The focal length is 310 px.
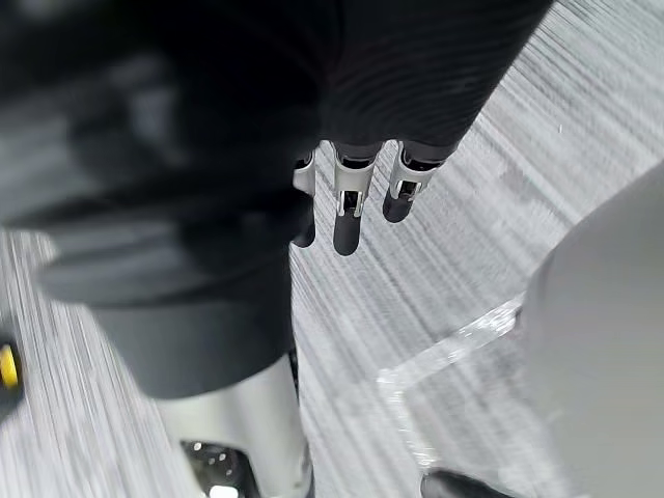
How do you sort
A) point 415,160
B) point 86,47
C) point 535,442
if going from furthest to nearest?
point 535,442
point 415,160
point 86,47

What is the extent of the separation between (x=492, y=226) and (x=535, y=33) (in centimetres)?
31.7

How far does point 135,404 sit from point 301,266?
585 millimetres

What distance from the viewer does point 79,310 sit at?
3.229ft

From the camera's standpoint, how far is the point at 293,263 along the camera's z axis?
2.073 feet

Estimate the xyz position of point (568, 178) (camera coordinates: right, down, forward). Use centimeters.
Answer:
(34.7, -11.6, 44.1)

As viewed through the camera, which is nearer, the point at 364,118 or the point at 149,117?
the point at 149,117

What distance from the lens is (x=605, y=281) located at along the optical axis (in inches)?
9.79

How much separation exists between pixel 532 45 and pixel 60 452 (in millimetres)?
1520

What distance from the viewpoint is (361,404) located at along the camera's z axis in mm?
526

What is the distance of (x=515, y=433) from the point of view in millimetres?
425

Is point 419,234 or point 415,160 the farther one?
point 419,234

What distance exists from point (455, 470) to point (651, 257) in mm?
386

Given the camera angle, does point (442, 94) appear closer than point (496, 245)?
Yes

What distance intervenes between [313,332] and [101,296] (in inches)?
21.82

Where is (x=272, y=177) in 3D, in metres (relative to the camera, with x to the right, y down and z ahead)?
(-0.009, -0.014, 0.054)

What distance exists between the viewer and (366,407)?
0.521m

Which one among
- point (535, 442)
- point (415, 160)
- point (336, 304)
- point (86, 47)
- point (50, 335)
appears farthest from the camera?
point (50, 335)

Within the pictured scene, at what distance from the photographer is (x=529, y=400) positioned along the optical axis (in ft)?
1.386

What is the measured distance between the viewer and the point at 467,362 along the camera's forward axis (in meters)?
0.464

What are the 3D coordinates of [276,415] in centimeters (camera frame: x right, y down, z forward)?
(-0.9, 3.0, 6.1)

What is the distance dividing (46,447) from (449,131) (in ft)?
4.679

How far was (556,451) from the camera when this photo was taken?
0.399 m
